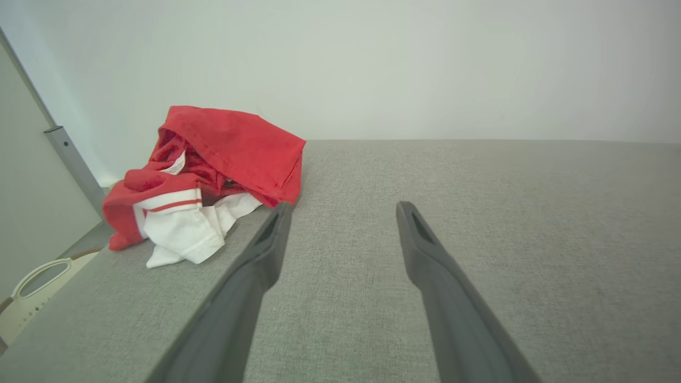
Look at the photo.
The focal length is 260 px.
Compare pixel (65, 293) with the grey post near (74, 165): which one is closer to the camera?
Pixel (65, 293), it seems.
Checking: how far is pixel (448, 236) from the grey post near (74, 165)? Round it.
It's about 95cm.
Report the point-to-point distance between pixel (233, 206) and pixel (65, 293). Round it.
It's about 19cm.
